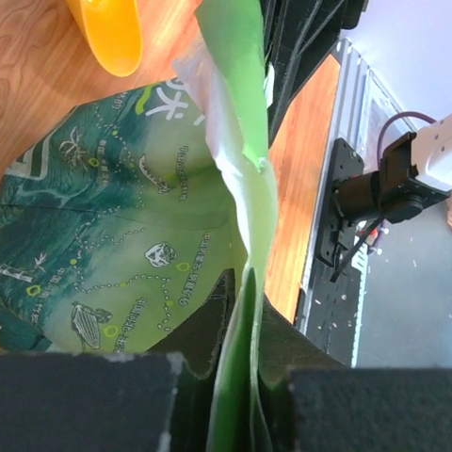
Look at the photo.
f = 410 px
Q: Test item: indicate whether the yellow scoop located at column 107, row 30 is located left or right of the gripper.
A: left
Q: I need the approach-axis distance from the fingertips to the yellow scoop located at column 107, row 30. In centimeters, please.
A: 25.6 cm
